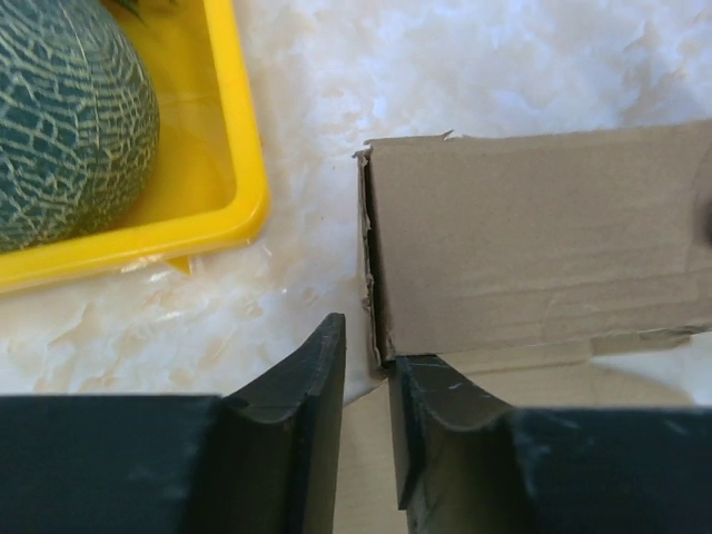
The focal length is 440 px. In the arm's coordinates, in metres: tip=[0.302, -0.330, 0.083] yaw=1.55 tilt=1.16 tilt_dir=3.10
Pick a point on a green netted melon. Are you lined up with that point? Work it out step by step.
Green netted melon: pixel (78, 95)
Spot straight below the gripper: (364, 323)
Gap right in the image ≈ -0.094 m
Gap up in the image ≈ 0.070 m
Image right, in the arm's axes = (cos(yaw), sin(yaw)) = (cos(1.55), sin(1.55)) = (0.021, 1.000)
Image up, in the arm's axes = (-sin(yaw), cos(yaw)) = (-1.000, 0.021)
Move = gap right × image right + gap up × image up = -0.094 × (0.021, 1.000) + 0.070 × (-1.000, 0.021) = (-0.072, -0.093) m
Target = tip + move = (0.302, -0.330) + (-0.072, -0.093) = (0.230, -0.423) m
Length of the move = √((-0.072)² + (-0.093)²) = 0.118 m
Lined up (within 0.02 m)? 0.118 ≥ 0.02, so no
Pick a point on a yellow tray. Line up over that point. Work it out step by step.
Yellow tray: pixel (204, 203)
Spot straight below the gripper: (364, 323)
Gap right in the image ≈ -0.082 m
Gap up in the image ≈ 0.071 m
Image right, in the arm's axes = (cos(yaw), sin(yaw)) = (cos(1.55), sin(1.55)) = (0.021, 1.000)
Image up, in the arm's axes = (-sin(yaw), cos(yaw)) = (-1.000, 0.021)
Move = gap right × image right + gap up × image up = -0.082 × (0.021, 1.000) + 0.071 × (-1.000, 0.021) = (-0.073, -0.081) m
Target = tip + move = (0.302, -0.330) + (-0.073, -0.081) = (0.229, -0.411) m
Length of the move = √((-0.073)² + (-0.081)²) = 0.109 m
Lined up before moving (within 0.02 m)? 0.109 ≥ 0.02, so no
